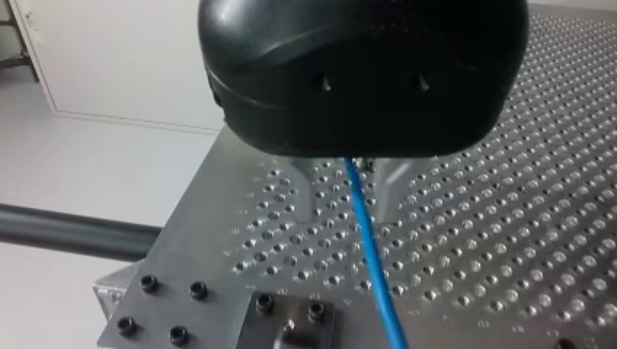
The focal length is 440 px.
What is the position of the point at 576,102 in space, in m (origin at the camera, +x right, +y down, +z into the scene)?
(0.287, -0.093, 0.483)

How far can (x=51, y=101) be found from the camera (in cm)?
163.7

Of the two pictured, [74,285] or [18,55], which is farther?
[18,55]

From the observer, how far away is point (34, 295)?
1.092 m

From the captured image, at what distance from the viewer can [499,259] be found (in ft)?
0.990

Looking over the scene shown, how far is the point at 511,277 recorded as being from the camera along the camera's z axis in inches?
11.42

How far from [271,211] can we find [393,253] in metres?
0.093

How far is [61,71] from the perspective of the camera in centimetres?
154.7

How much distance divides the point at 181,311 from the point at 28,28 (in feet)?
5.240

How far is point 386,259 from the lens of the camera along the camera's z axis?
295mm

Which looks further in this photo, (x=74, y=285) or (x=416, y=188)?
(x=74, y=285)

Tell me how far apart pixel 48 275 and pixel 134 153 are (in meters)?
0.512

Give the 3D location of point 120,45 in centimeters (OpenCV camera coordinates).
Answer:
(-62.9, -46.4, 144.5)

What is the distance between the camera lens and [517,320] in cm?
26.4

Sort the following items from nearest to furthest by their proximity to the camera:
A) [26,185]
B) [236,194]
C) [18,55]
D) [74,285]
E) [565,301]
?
1. [565,301]
2. [236,194]
3. [74,285]
4. [26,185]
5. [18,55]

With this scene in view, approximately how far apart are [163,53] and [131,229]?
123.9 centimetres

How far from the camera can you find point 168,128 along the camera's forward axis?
1.629m

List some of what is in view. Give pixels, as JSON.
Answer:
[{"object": "cable", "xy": [370, 268]}]
